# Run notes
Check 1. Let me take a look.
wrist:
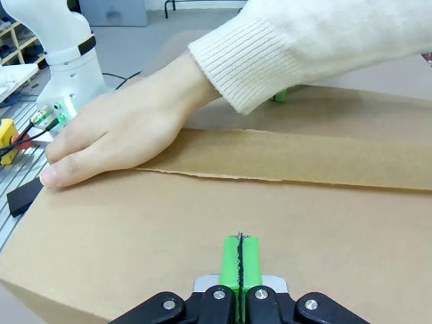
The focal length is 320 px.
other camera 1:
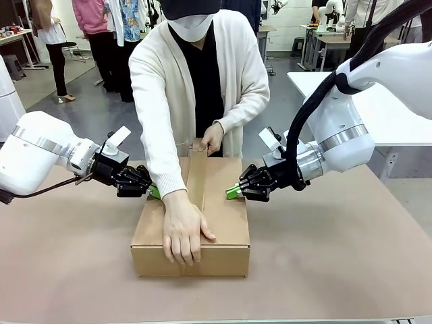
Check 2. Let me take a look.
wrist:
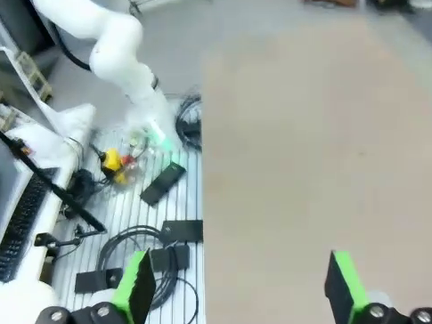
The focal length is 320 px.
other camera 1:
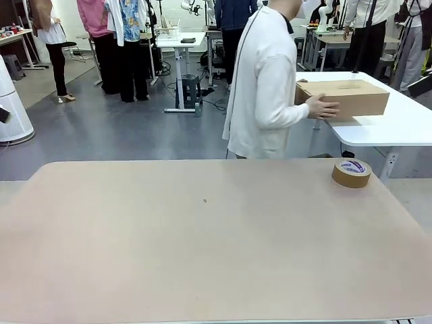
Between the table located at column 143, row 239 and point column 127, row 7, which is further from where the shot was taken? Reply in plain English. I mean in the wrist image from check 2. I think point column 127, row 7.
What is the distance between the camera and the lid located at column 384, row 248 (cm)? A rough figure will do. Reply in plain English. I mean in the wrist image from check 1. About 16cm from the camera.
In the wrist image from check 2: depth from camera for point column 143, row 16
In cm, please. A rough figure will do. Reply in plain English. Point column 143, row 16 sits about 395cm away.
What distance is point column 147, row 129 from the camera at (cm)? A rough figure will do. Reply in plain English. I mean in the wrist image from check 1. Depth: 21cm.
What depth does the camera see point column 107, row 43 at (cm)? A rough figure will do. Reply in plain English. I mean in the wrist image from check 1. That's 314cm.
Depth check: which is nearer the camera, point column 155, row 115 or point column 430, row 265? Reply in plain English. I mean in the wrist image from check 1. Point column 430, row 265.
